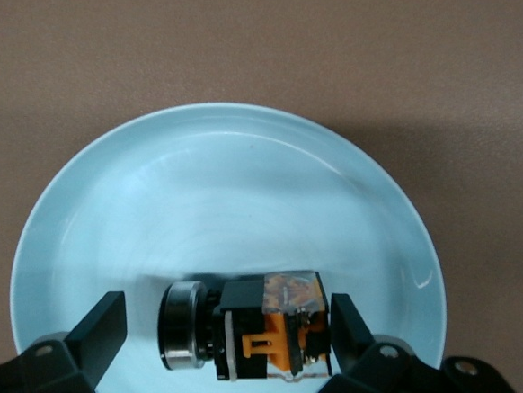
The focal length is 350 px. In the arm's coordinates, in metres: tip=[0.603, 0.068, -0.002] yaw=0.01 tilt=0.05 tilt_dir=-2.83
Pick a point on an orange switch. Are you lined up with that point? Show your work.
Orange switch: pixel (252, 326)
Spot straight below the gripper: (228, 312)
Gap right in the image ≈ 0.013 m
Gap up in the image ≈ 0.011 m (measured parallel to the ground, though from here the point appears below the landing spot)
Image right, in the arm's axes = (cos(yaw), sin(yaw)) = (cos(0.01), sin(0.01)) = (1.000, 0.010)
Image up, in the arm's axes = (-sin(yaw), cos(yaw)) = (-0.010, 1.000)
Move = gap right × image right + gap up × image up = 0.013 × (1.000, 0.010) + 0.011 × (-0.010, 1.000) = (0.013, 0.011) m
New position = tip + move = (0.603, 0.068) + (0.013, 0.011) = (0.616, 0.079) m
Distance to move = √(0.013² + 0.011²) = 0.017 m
Lined up (within 0.02 m)? 0.017 < 0.02, so yes
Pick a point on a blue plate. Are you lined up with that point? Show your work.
Blue plate: pixel (230, 195)
Spot straight below the gripper: (228, 312)
Gap right in the image ≈ 0.003 m
Gap up in the image ≈ 0.056 m
Image right, in the arm's axes = (cos(yaw), sin(yaw)) = (cos(0.01), sin(0.01)) = (1.000, 0.010)
Image up, in the arm's axes = (-sin(yaw), cos(yaw)) = (-0.010, 1.000)
Move = gap right × image right + gap up × image up = 0.003 × (1.000, 0.010) + 0.056 × (-0.010, 1.000) = (0.002, 0.056) m
New position = tip + move = (0.603, 0.068) + (0.002, 0.056) = (0.605, 0.124) m
Distance to move = √(0.002² + 0.056²) = 0.056 m
Lined up (within 0.02 m)? 0.056 ≥ 0.02, so no
